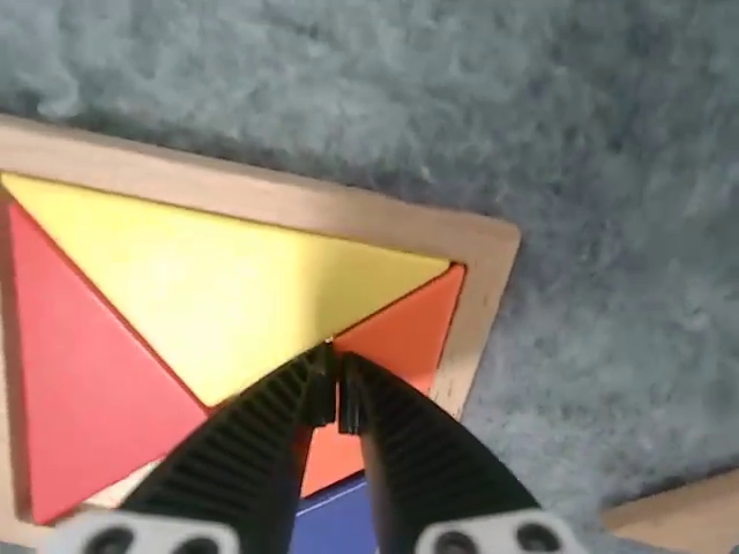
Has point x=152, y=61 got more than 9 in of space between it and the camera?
nope
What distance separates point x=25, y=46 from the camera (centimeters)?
approx. 10.3 cm
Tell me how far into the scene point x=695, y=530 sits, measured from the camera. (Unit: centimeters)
approx. 14.6 cm
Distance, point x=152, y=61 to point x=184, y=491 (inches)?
approx. 3.2 in
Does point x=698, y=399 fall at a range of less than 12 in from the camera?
yep
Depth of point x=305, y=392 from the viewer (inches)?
approx. 4.3 in
